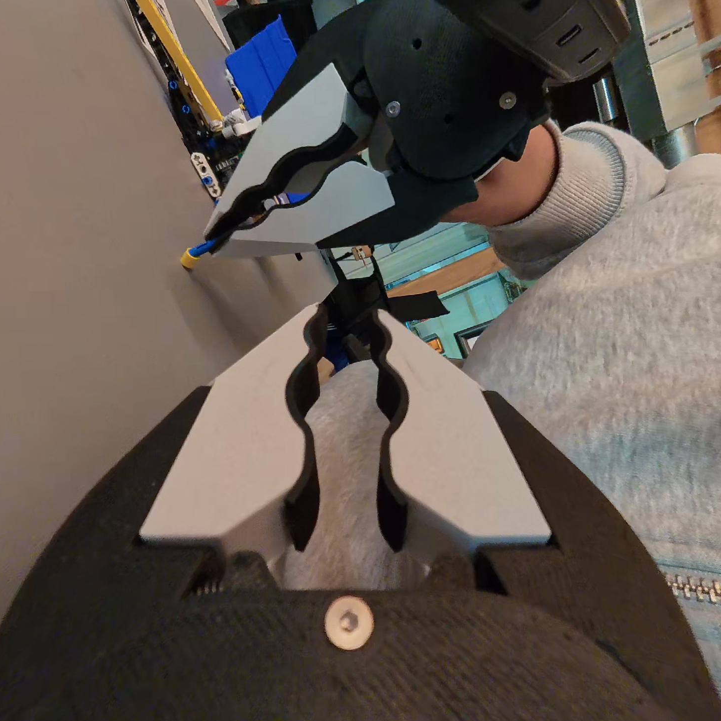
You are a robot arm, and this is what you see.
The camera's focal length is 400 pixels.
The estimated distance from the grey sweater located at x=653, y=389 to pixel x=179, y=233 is 24.3 cm.
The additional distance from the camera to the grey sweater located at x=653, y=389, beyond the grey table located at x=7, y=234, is 5.5 cm.
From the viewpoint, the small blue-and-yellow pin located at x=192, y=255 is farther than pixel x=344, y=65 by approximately 4.7 cm.
